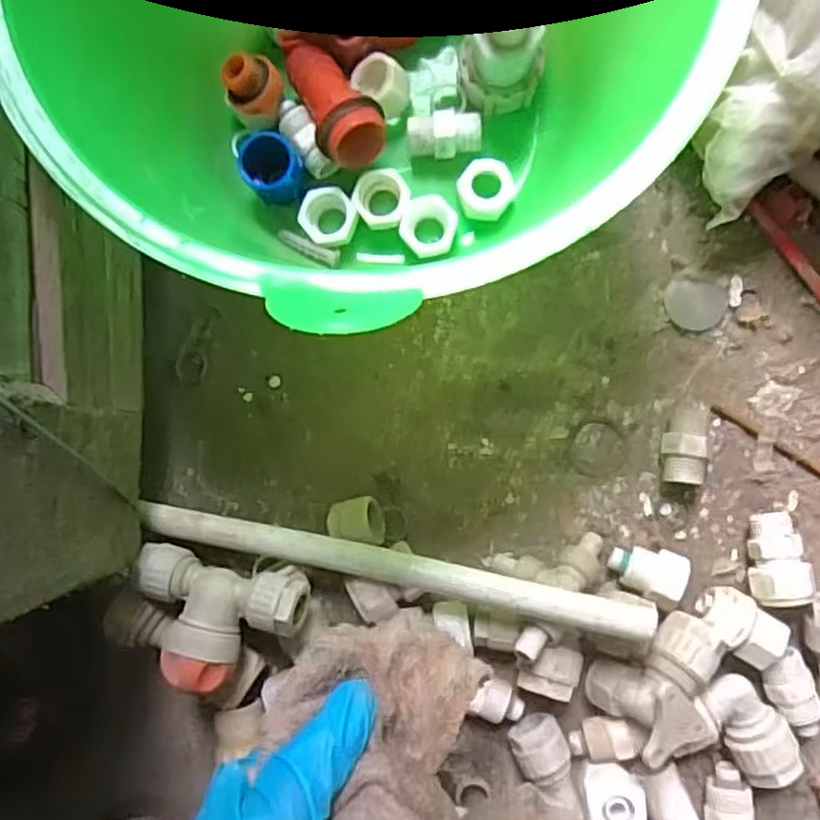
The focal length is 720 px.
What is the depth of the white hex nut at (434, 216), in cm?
39.8
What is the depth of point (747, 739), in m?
0.361
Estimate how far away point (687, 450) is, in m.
0.374
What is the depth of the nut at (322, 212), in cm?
40.4
